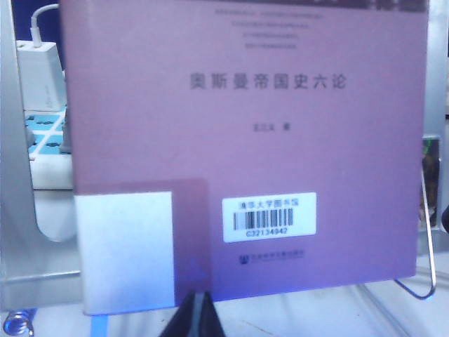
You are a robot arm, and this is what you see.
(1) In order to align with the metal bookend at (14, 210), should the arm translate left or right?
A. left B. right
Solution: A
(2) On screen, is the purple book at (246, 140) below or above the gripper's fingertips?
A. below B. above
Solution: B
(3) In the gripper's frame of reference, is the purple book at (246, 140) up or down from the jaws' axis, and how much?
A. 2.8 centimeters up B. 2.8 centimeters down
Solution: A
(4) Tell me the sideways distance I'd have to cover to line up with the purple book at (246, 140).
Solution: 1.5 centimeters right.
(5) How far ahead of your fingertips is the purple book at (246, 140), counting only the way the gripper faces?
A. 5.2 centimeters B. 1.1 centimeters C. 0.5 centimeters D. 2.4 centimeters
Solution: A
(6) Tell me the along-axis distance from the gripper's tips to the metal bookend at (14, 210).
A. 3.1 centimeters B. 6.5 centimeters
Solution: B
